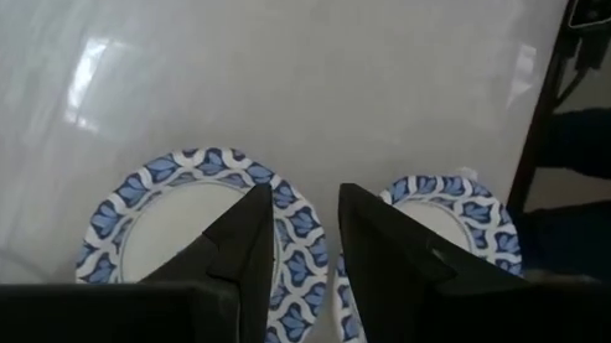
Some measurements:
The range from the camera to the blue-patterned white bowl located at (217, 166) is 302 millimetres.
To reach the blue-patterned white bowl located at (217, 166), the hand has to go left.
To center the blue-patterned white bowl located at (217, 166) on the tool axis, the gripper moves 50 millimetres to the left and 71 millimetres down.
